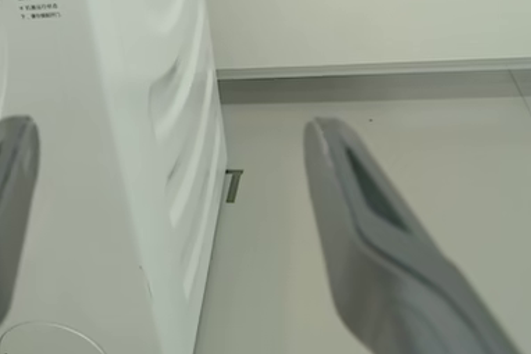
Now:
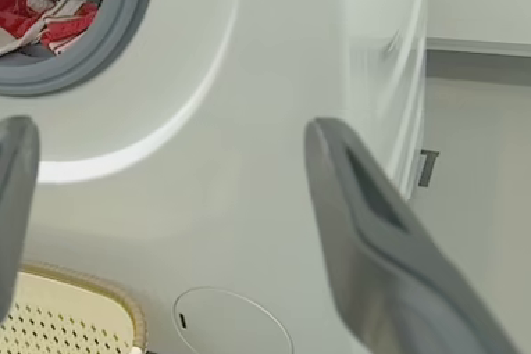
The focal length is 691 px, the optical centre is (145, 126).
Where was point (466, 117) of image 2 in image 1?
[265, 135]
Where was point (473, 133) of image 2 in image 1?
[272, 149]
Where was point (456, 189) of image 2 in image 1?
[262, 201]
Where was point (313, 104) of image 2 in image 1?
[88, 141]
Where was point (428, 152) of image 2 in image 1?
[233, 171]
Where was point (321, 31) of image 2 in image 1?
[83, 73]
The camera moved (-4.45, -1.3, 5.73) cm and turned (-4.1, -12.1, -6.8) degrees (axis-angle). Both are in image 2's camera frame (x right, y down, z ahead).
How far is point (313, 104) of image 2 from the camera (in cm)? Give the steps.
Same point in image 1: (88, 141)
Lens distortion: small
With the camera's turn undone = (88, 141) rotated by (4.1, 12.1, 6.8) degrees = (236, 93)
Shift in x = 236 − 313 = -77 px
Pixels from centre = 236 − 145 = 91 px
Depth = (focal length × move right − pixels from centre × move ahead) / shift = (691 × (-4.45) − 91 × 5.73) / (-77) = (-3074.95 − 521.43) / (-77) = -3596.38 / (-77) = 46.7 cm
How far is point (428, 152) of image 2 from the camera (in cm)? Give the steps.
Same point in image 1: (233, 171)
Lens distortion: small
With the camera's turn undone = (233, 171) rotated by (4.1, 12.1, 6.8) degrees = (384, 142)
Shift in x = 384 − 428 = -44 px
Pixels from centre = 384 − 145 = 239 px
Depth = (focal length × move right − pixels from centre × move ahead) / shift = (691 × (-4.45) − 239 × 5.73) / (-44) = (-3074.95 − 1369.47) / (-44) = -4444.42 / (-44) = 101.0 cm
